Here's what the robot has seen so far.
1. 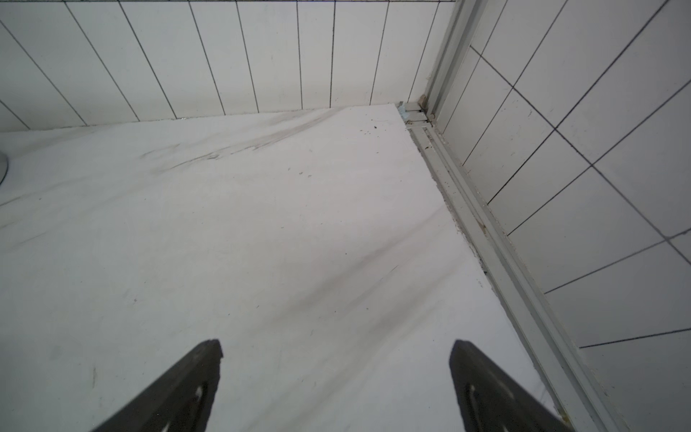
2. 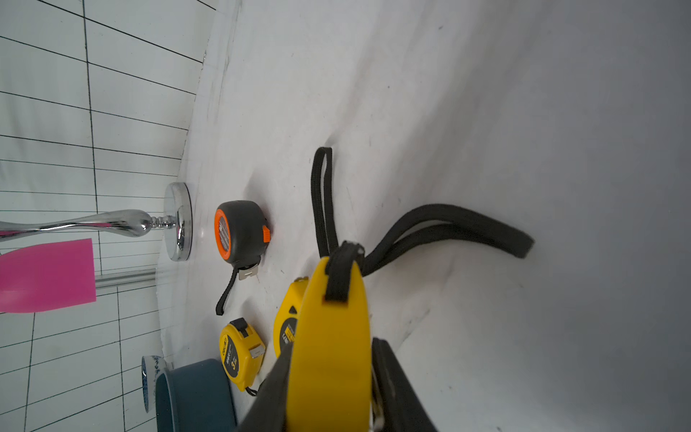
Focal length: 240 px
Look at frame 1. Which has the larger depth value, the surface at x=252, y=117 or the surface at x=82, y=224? The surface at x=252, y=117
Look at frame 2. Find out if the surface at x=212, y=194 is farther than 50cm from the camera No
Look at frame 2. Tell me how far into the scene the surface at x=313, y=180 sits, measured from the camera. Approximately 16.9cm
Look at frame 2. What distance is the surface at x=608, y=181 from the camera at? Approximately 7.6cm
